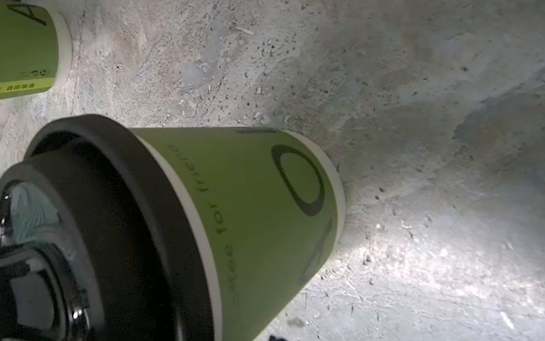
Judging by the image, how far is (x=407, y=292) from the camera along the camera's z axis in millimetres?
175

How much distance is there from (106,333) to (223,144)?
0.204 feet

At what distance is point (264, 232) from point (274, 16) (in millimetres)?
106

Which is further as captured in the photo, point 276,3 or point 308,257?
point 276,3

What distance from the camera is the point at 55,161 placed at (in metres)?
0.090

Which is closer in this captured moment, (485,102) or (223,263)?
(223,263)

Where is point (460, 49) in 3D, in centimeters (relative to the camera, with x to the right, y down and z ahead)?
(6.0, -3.9, 15.0)

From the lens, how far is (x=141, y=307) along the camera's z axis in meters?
0.084

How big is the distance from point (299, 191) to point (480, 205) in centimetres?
6.0

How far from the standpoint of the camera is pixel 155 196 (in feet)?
0.289

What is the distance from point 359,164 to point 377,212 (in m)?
0.019

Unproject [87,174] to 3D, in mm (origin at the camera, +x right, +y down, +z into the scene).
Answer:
(-44, 1, 89)

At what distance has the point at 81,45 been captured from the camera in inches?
10.82

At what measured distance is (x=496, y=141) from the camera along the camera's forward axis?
150mm

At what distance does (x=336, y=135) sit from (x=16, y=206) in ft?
0.416

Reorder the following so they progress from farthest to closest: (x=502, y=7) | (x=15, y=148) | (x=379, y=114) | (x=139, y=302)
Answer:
(x=15, y=148), (x=379, y=114), (x=502, y=7), (x=139, y=302)

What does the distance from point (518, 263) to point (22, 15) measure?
0.992ft

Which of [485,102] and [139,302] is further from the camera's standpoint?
[485,102]

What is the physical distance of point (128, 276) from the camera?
8.4 centimetres

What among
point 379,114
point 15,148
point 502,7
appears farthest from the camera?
point 15,148

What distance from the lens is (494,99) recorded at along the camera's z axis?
14.8 cm

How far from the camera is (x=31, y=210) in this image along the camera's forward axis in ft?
0.304

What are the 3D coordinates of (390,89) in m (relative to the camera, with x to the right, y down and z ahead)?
(0.042, -0.029, 0.164)
